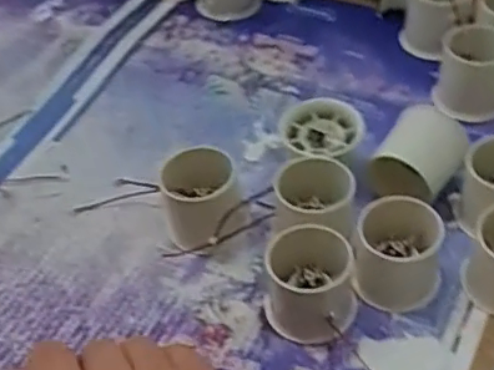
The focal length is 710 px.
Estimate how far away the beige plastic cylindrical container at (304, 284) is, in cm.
43.4
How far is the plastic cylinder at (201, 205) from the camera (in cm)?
47.2
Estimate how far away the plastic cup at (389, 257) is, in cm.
44.5
